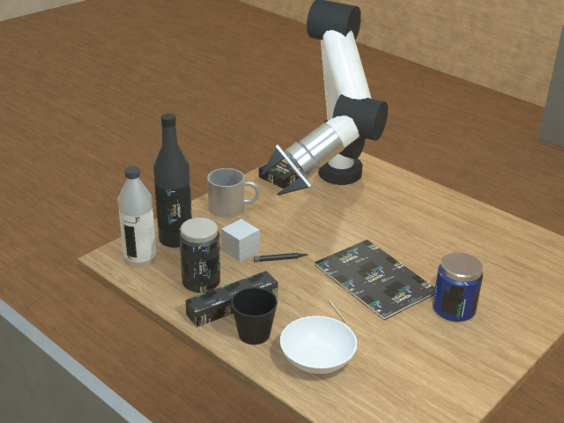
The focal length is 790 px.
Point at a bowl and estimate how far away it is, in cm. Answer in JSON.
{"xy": [318, 344], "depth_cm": 148.9}
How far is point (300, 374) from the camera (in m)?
1.43
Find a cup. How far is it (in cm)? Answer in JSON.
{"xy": [254, 306], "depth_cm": 152.1}
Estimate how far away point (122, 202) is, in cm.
160.6
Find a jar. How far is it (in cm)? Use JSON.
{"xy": [457, 286], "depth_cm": 150.7}
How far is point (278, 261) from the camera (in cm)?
171.6
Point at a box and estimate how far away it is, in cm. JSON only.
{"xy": [279, 174], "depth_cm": 197.4}
